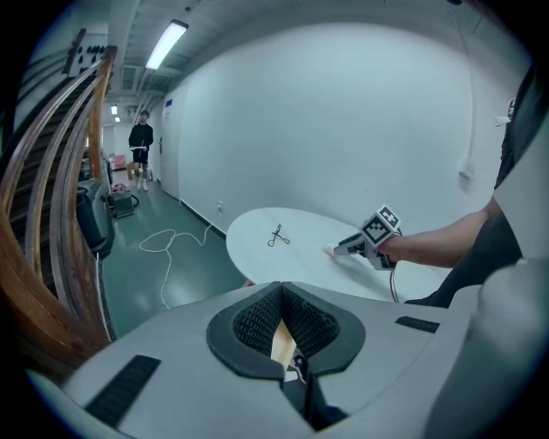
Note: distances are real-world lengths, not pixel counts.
The straight-line distance between the spot at (235, 224) and the spot at (379, 186) is 75.5 centimetres.
The distance from the camera to the spot at (229, 131) is 101.7 centimetres.
From the camera's viewpoint, the farther of the black eyelash curler near (277, 238) and the spot at (284, 164) is the spot at (284, 164).
In this image, the depth of the spot at (246, 208) is roughly 116.6 centimetres.
Relative to the camera, the spot at (235, 224) sits at a depth of 48.1 centimetres.
The distance between the camera and the spot at (379, 186) comes out to 59.6 centimetres.
From the lens, the spot at (217, 279) is about 100.6 centimetres away.
The photo places the spot at (244, 147) at a depth of 98.9 centimetres.
